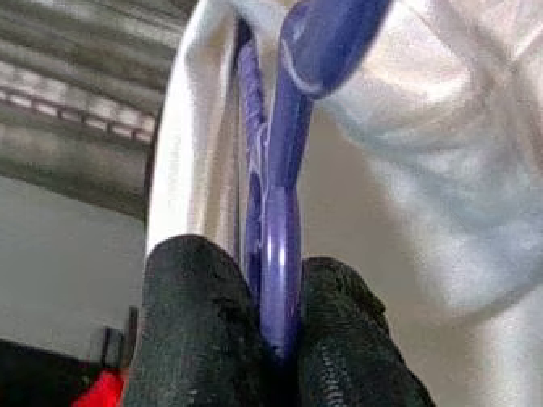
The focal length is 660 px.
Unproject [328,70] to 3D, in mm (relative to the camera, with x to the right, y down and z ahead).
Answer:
(5, -13, 62)

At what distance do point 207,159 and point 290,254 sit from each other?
7.8 cm

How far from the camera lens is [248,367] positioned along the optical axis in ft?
0.216

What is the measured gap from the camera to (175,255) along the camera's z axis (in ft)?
0.265

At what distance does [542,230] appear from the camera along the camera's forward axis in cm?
21.0

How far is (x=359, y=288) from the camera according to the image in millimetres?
83

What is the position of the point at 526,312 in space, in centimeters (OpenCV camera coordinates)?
(8.4, 3.6, 22.3)

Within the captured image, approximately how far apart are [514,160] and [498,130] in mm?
11

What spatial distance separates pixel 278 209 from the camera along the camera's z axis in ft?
0.253

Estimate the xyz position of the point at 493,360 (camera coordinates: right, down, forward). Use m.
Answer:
(0.074, 0.053, 0.224)

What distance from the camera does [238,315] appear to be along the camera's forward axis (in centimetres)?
7.2

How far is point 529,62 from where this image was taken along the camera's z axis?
8.36 inches

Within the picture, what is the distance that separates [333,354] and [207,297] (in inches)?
0.59

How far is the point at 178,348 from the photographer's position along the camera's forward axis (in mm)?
65

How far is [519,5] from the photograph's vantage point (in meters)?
0.220
